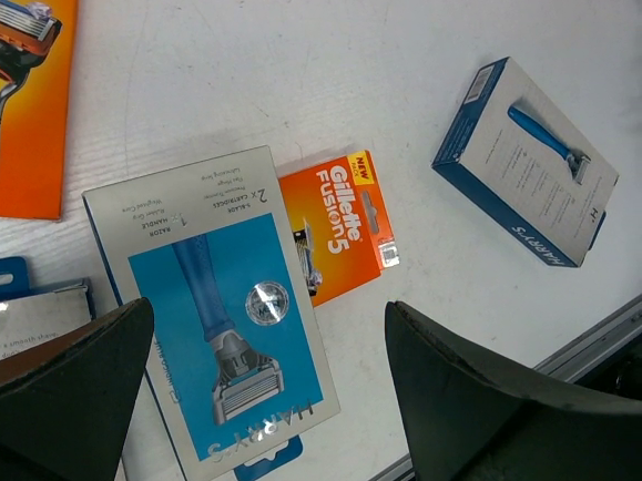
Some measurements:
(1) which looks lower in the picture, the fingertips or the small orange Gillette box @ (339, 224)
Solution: The fingertips
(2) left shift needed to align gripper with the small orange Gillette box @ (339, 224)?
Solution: Nope
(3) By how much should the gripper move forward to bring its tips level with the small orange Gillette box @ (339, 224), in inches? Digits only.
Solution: 5.9
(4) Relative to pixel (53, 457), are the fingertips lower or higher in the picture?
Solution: Higher
